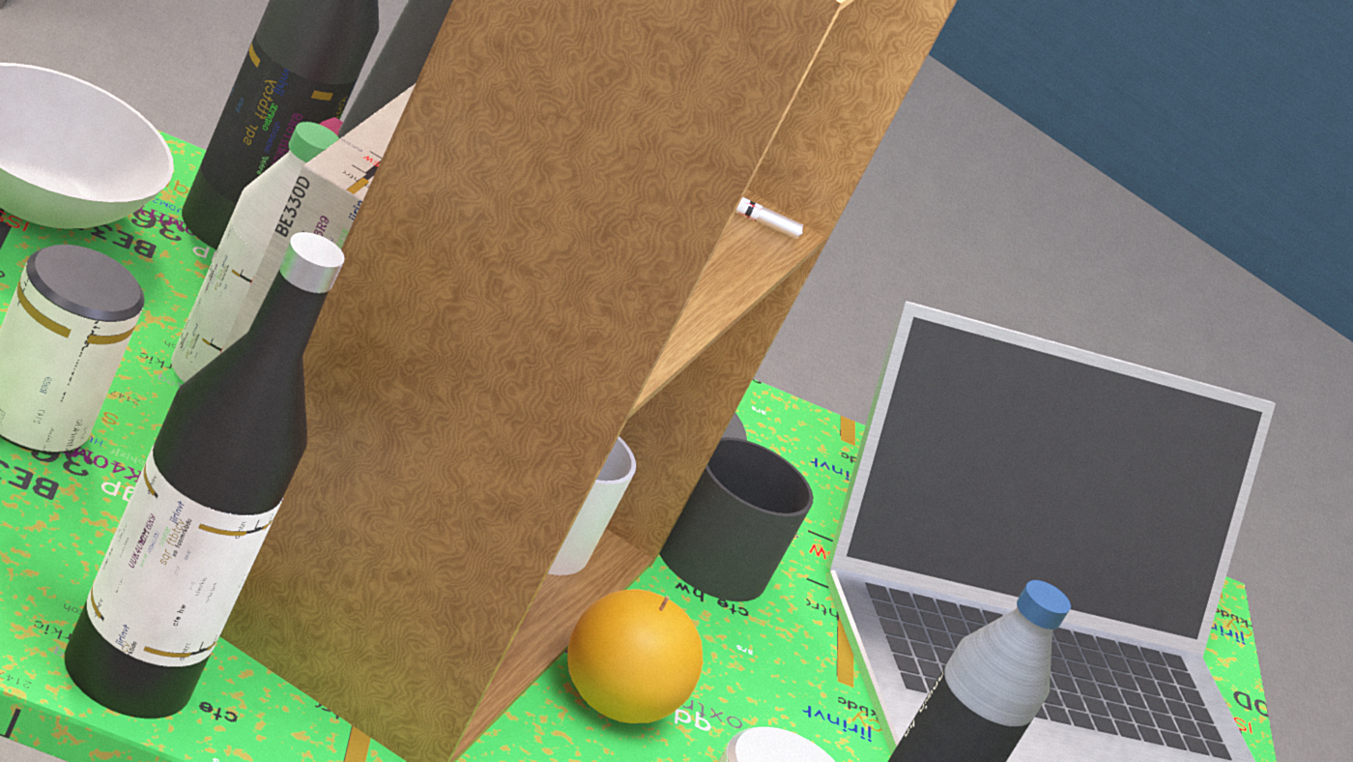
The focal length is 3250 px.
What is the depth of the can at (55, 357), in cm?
197.2
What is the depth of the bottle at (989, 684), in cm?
196.3
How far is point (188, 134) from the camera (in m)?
4.242
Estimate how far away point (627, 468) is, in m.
2.108
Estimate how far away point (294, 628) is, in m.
1.891
